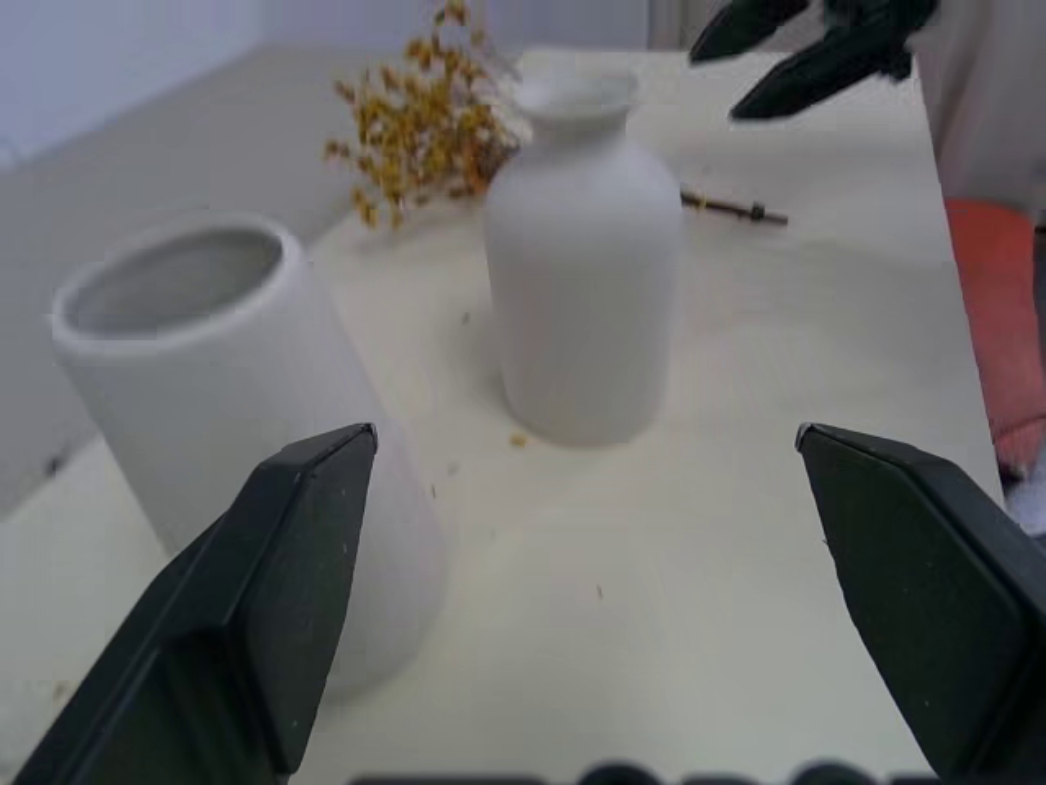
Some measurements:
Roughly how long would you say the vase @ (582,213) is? 5.3 inches.
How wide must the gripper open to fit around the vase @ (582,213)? 2.6 inches.
